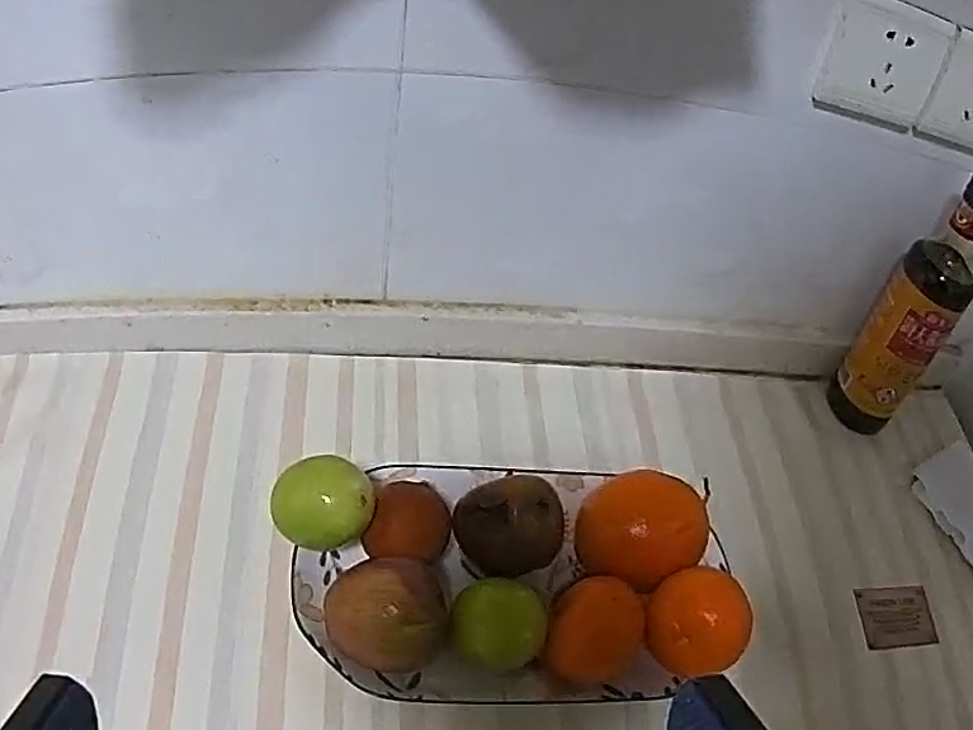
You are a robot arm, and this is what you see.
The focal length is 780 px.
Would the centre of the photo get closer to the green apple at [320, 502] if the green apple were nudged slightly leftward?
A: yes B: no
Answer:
B
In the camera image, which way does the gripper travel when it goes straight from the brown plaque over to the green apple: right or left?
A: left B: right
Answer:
A
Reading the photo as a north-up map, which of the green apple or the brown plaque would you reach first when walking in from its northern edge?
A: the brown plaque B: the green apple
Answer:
B
